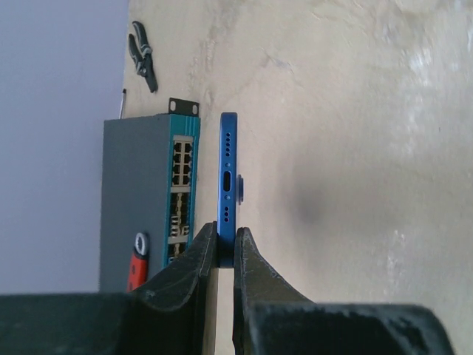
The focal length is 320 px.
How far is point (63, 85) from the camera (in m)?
0.601
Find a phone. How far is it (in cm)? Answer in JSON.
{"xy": [230, 180], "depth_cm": 13.2}
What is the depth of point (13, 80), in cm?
55.4
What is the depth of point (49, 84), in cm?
58.8
